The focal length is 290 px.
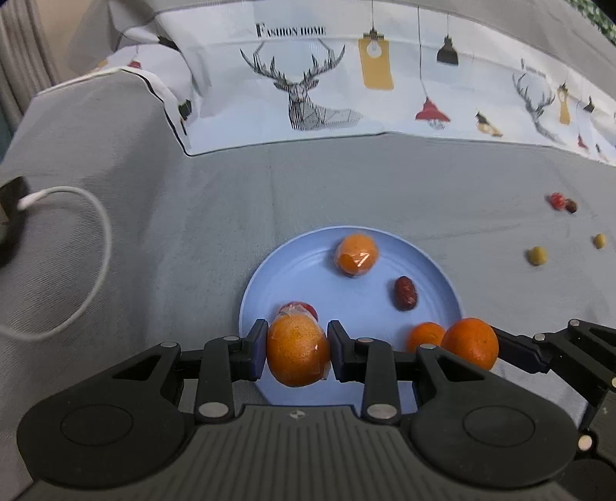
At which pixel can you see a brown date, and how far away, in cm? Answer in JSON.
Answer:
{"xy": [405, 294], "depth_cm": 24.6}

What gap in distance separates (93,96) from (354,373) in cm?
34.6

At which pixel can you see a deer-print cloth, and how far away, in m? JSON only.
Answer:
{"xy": [347, 77], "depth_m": 0.439}

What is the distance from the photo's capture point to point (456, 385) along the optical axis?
0.064m

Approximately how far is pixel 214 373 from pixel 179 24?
0.521m

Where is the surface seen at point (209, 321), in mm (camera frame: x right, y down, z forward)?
(-83, 59, 249)

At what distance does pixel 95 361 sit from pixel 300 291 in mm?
182

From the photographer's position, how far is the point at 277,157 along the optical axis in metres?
0.388

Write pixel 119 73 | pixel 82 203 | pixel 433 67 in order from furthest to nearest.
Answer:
pixel 433 67 > pixel 119 73 > pixel 82 203

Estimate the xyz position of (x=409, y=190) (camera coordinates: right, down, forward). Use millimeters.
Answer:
(144, -86, 349)

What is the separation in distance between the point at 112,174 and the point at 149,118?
0.388 feet

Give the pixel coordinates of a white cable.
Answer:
[107, 239]

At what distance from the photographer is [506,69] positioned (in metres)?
0.419

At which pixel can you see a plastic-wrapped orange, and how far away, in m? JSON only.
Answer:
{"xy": [297, 353], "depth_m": 0.117}

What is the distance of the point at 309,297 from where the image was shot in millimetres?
256

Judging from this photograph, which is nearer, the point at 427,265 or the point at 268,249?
the point at 427,265

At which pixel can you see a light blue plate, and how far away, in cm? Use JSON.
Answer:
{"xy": [293, 266], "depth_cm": 26.7}

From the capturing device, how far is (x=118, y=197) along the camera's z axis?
0.214 m

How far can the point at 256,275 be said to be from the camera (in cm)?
24.5

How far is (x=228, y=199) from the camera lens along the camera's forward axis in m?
0.341

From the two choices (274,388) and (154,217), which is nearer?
(274,388)

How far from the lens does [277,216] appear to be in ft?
1.059
